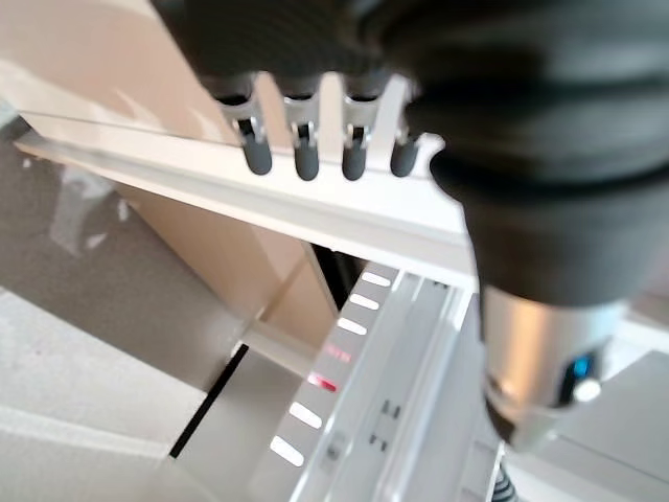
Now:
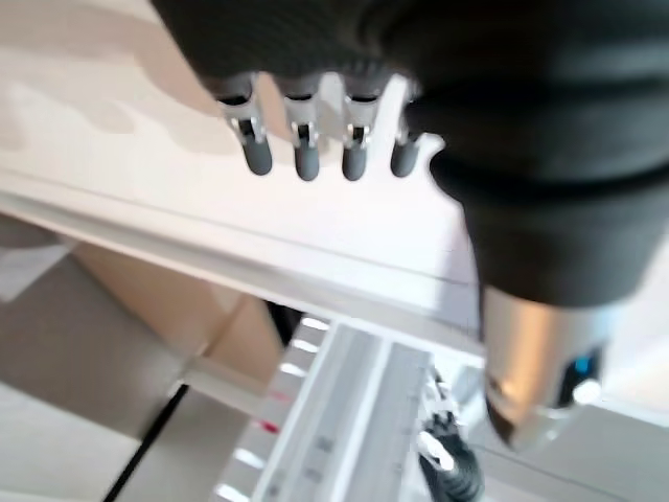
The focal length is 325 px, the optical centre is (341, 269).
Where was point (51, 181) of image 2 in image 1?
[106, 121]
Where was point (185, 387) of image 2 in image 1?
[245, 347]
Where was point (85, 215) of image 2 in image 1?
[140, 160]
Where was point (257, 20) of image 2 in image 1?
on the gripper
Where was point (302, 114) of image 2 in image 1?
on the gripper
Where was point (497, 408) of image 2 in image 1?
on the gripper
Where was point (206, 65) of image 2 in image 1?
on the gripper
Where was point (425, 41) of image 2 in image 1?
on the gripper
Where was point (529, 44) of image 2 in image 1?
on the gripper
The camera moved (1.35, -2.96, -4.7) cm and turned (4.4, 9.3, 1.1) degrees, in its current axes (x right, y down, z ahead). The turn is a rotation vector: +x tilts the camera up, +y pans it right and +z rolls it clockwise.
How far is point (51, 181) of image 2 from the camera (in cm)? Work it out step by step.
Same point in image 1: (106, 121)
Lens distortion: small
Without the rotation = (106, 121) rotated by (-4.4, -9.3, -1.1) degrees = (21, 137)
Parallax in y = 137 - 181 = -44 px
Pixels from centre = 137 - 269 = -132 px
Depth = (focal length * move down - pixels from centre * move ahead) / parallax = (325 * (-2.96) - (-132) * (-4.7)) / (-44) = (-962 - 620.4) / (-44) = -1582.4 / (-44) = 36.0 cm
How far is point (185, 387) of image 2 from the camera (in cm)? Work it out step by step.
Same point in image 1: (245, 347)
Lens distortion: small
Without the rotation = (245, 347) rotated by (-4.4, -9.3, -1.1) degrees = (183, 383)
Parallax in y = 383 - 387 = -4 px, too small to triangulate
Depth by eye: about 112.4 cm
